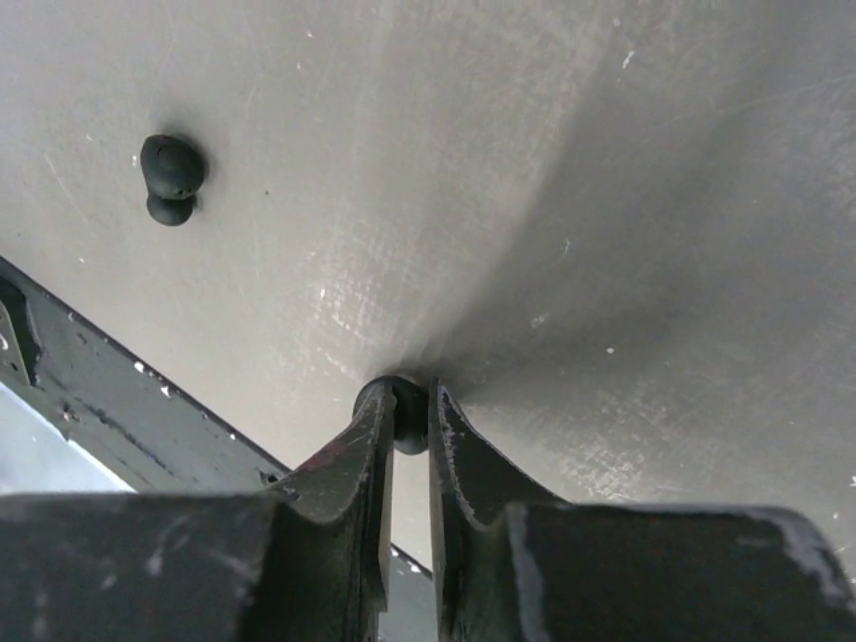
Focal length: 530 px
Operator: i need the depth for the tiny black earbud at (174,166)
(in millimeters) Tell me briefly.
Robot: The depth of the tiny black earbud at (174,166) is 142 millimeters.
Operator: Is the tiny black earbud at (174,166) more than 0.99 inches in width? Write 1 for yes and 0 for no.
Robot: 0
